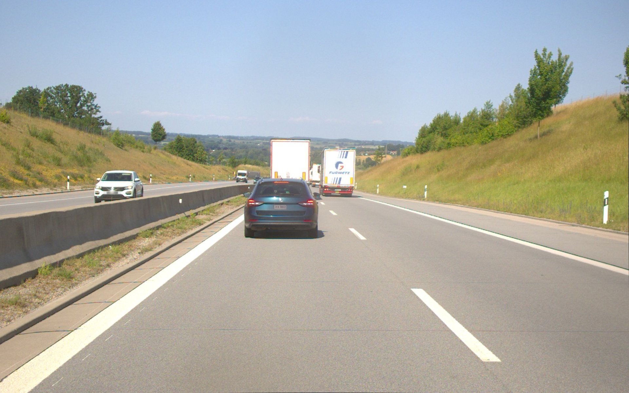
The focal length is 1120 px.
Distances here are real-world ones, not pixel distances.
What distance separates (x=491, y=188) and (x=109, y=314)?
200 feet

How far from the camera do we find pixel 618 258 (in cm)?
2128

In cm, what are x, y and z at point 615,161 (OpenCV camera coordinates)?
(1402, -140, 5199)

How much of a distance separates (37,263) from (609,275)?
8776 millimetres

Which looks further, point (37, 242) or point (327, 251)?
point (327, 251)

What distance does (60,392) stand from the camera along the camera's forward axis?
782 cm

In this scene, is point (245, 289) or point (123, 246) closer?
point (245, 289)

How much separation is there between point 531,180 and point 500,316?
53.2 m

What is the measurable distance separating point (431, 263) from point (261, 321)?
8.08 metres

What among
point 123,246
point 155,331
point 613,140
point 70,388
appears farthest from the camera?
point 613,140

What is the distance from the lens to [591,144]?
63.1 m

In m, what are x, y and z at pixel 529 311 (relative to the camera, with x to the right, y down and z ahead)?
(2.46, 1.34, 12.70)

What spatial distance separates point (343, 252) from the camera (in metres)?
22.1

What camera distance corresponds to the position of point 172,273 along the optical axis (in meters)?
17.1

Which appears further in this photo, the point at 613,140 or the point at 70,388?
the point at 613,140

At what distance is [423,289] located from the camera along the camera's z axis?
49.7 feet

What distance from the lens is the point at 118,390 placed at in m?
7.92

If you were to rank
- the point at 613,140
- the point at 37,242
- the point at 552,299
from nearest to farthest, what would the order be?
the point at 552,299 → the point at 37,242 → the point at 613,140

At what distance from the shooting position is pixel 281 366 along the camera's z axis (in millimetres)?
8948

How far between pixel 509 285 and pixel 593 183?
118 feet

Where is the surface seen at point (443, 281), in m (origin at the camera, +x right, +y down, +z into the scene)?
(1.93, 1.29, 16.46)

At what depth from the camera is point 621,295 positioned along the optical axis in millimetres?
14634

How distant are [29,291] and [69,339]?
3608mm
